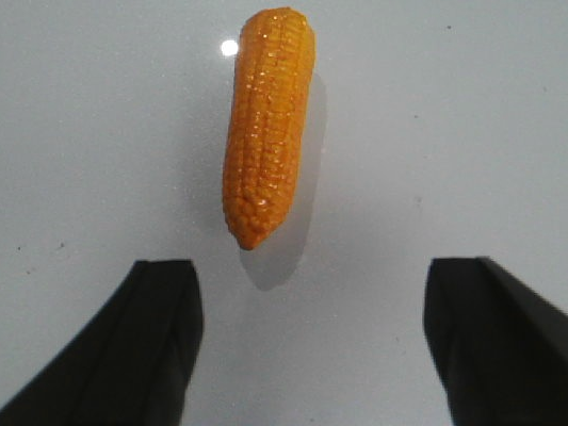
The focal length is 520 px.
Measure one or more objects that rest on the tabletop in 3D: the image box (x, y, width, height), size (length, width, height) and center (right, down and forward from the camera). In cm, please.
orange corn cob: [223, 7, 92, 243], [12.8, 4.0, 4.4], [-0.8, -4.5, 28.6] cm

